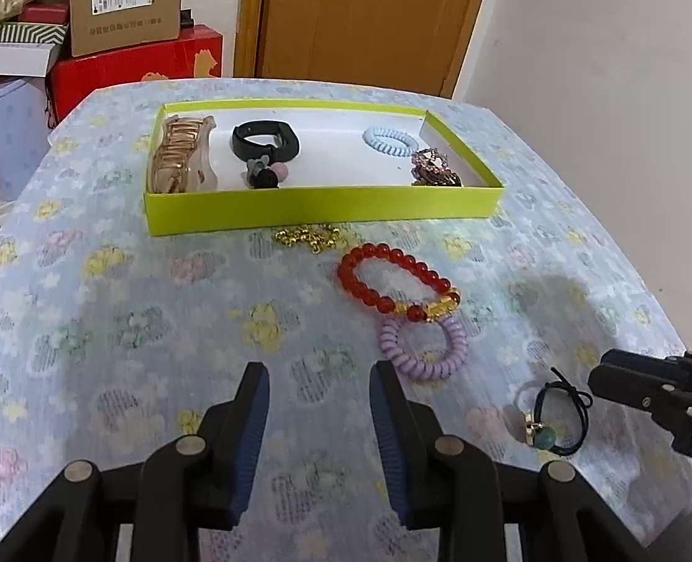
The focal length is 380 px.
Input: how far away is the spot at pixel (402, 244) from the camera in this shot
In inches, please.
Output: It's roughly 10.6in from the lens.
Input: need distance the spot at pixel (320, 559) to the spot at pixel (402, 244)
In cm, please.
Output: I'd say 20.7cm.
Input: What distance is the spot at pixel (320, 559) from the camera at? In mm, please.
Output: It's about 127mm away.
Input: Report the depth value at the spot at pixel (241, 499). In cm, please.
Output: Estimated at 7.1cm.
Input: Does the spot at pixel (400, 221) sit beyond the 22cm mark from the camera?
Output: yes
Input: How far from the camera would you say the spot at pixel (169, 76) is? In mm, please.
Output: Around 696mm.
